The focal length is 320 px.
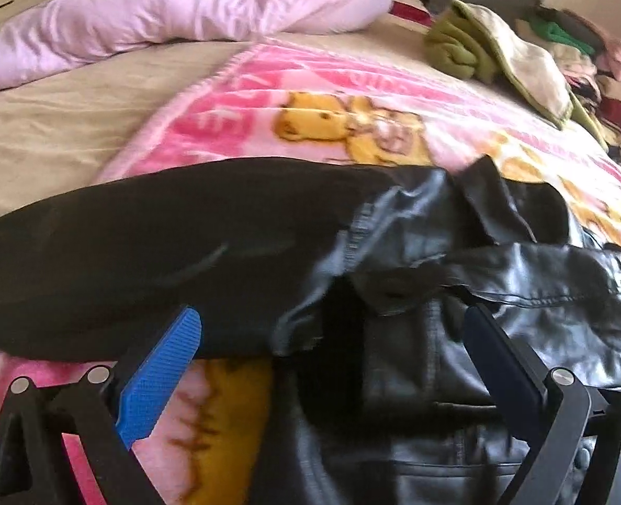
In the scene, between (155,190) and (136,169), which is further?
(136,169)

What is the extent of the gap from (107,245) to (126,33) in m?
0.534

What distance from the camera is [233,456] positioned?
0.149 m

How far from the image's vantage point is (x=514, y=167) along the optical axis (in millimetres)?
406

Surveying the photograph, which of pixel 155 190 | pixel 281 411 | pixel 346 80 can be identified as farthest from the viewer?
pixel 346 80

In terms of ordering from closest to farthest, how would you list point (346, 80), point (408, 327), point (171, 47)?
point (408, 327)
point (346, 80)
point (171, 47)

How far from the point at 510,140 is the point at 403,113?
21.6 centimetres

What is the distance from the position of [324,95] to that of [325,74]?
6.3cm

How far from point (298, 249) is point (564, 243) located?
29.8cm

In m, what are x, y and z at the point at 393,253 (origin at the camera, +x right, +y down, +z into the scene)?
(0.063, 0.001, 0.240)

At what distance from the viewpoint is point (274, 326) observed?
174mm

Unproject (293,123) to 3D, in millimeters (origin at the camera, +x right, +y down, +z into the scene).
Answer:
(-21, -148, 352)

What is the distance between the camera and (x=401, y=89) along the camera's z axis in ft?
1.612

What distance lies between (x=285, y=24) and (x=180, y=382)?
2.454ft

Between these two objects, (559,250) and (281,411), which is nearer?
(281,411)

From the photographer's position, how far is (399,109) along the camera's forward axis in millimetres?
436

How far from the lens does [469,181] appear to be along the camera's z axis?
1.009 feet

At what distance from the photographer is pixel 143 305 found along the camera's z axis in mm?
172

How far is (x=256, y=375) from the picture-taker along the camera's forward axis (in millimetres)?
186

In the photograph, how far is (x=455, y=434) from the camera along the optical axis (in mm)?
164

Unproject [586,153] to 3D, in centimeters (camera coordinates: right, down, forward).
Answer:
(72.9, -24.2, 58.8)

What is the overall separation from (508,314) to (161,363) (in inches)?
8.73

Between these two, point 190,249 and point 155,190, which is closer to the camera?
point 190,249
